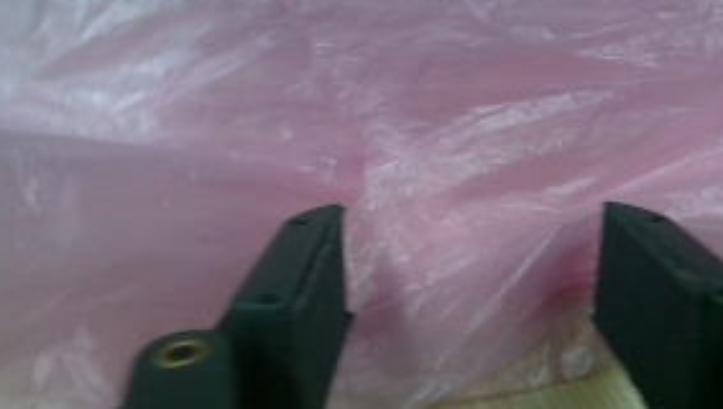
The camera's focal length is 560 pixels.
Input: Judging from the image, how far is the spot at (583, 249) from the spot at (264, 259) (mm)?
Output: 68 mm
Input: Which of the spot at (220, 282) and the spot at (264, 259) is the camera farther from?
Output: the spot at (220, 282)
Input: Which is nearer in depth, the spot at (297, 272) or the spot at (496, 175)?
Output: the spot at (297, 272)
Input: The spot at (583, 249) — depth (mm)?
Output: 112 mm
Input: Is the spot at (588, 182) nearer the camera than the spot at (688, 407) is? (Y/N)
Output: N
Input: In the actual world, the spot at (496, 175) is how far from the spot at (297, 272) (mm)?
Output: 75 mm
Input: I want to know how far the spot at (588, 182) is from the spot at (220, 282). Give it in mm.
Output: 91 mm
